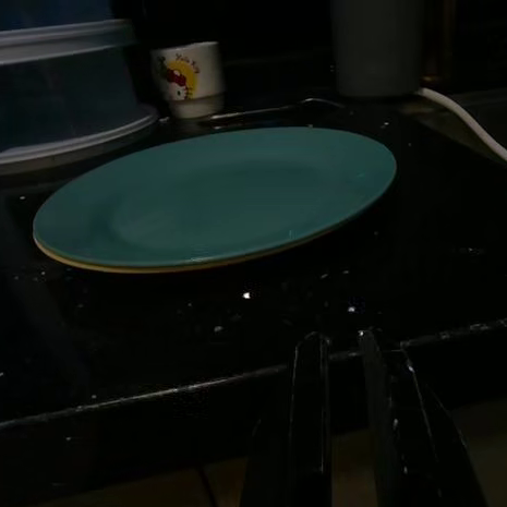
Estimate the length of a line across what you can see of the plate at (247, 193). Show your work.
True size ≈ 20.8 cm
Edge pixels: (32, 235), (395, 165)
Size in the image = √((395 - 32)² + (235 - 165)²) = 370 px
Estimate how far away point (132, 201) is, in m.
0.305
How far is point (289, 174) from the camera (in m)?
0.320
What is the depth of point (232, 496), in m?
0.221
